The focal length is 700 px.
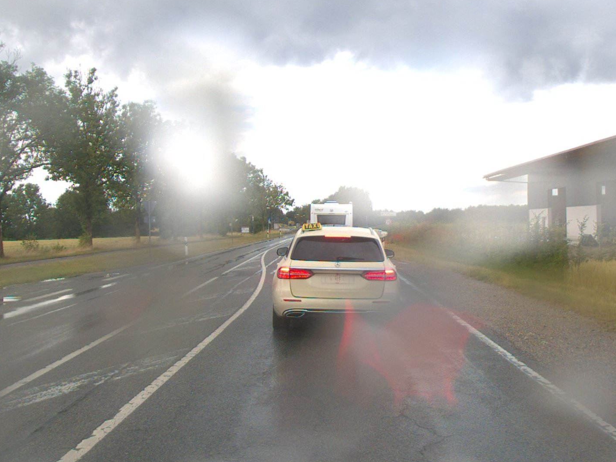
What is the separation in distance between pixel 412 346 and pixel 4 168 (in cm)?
3098

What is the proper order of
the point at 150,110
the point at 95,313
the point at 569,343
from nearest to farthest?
the point at 569,343
the point at 95,313
the point at 150,110

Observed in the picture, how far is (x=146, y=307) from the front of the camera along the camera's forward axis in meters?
13.5

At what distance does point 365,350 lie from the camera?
904 cm

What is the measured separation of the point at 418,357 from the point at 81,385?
403 centimetres

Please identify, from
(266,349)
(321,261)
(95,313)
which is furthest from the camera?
(95,313)

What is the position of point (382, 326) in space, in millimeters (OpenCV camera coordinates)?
(979, 1189, 9160)

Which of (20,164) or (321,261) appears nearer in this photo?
(321,261)

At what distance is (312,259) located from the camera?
9.20 meters

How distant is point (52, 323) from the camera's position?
1150 cm

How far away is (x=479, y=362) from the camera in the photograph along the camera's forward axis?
794 centimetres

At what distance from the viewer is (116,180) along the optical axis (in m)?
52.8

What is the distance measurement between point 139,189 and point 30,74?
81.5ft

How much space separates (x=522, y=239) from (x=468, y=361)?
21992mm

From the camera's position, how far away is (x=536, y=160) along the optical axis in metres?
63.0

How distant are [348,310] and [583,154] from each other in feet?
169

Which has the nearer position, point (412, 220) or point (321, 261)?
point (321, 261)

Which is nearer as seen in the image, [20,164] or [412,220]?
[20,164]

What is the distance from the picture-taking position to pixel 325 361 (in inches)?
348

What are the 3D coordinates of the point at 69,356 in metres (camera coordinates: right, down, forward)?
(-2.83, 1.42, 8.50)

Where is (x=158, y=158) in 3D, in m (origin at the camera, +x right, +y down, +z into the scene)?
(-13.14, -6.09, 62.37)

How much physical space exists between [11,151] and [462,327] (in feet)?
103

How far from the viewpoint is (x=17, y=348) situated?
359 inches
